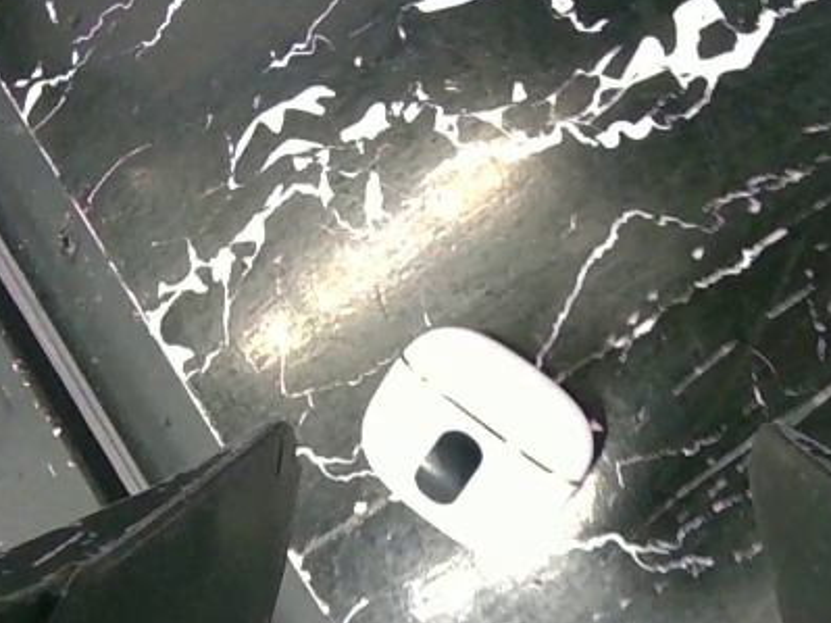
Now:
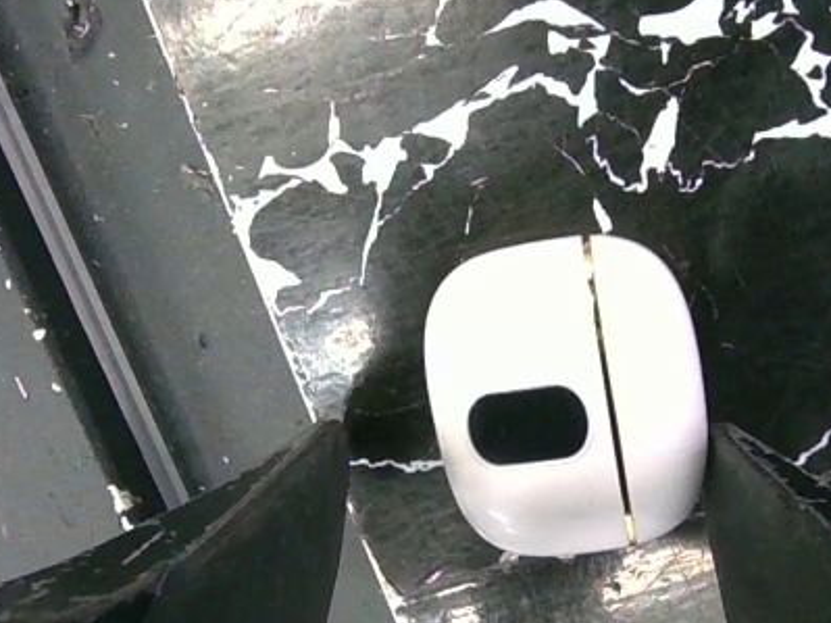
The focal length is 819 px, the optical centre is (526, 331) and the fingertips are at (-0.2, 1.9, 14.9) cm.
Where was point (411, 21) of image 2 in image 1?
[219, 179]
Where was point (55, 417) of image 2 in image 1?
[73, 485]
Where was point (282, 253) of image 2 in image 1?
[180, 339]
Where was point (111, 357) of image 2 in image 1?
[112, 445]
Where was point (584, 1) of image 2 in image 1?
[308, 134]
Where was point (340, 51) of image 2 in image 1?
[186, 208]
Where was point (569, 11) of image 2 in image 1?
[301, 143]
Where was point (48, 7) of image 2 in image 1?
[51, 243]
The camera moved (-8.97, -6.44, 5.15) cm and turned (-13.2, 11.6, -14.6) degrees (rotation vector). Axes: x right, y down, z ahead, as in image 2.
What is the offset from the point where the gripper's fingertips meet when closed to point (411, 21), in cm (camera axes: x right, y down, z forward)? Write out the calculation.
Same point in image 1: (219, 179)
Lens distortion: small
Corrected for the turn = (219, 179) rotated by (13.2, -11.6, 14.6) degrees = (60, -170)
Disparity in x = 60 − 411 = -351 px
Pixels from centre = 60 − 526 = -466 px
Depth = (focal length × move right − pixels from centre × move ahead) ÷ disparity = (819 × (-8.97) − (-466) × 5.15) ÷ (-351) = (-7346.43 − (-2399.9)) ÷ (-351) = -4946.53 ÷ (-351) = 14.1 cm
Right of the camera = (x − centre x) × depth ÷ focal length = (411 − 526) × 14.1 ÷ 819 = -2.0 cm
Down from the camera = (y − centre y) × depth ÷ focal length = (21 − 331) × 14.1 ÷ 819 = -5.3 cm
Offset = (right, down, depth) − fingertips = (-2.0, -5.3, 14.1) − (-0.2, 1.9, 14.9) = (-1.8, -7.2, -0.8) cm
Between the fingers? no
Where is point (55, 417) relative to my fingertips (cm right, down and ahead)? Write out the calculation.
Same point in image 1: (73, 485)
Lens distortion: small
Corrected for the turn = (73, 485) rotated by (13.2, -11.6, 14.6) degrees = (-177, 144)
Disparity in y = 144 − 417 = -273 px
Pixels from centre = 144 − 331 = -187 px
Depth = (focal length × move down − pixels from centre × move ahead) ÷ disparity = (819 × (-6.44) − (-187) × 5.15) ÷ (-273) = (-5274.36 − (-963.05)) ÷ (-273) = -4311.31 ÷ (-273) = 15.8 cm
Right of the camera = (x − centre x) × depth ÷ focal length = (55 − 526) × 15.8 ÷ 819 = -9.1 cm
Down from the camera = (y − centre y) × depth ÷ focal length = (417 − 331) × 15.8 ÷ 819 = 1.7 cm
Offset = (right, down, depth) − fingertips = (-9.1, 1.7, 15.8) − (-0.2, 1.9, 14.9) = (-8.9, -0.2, 0.9) cm
Between the fingers? no
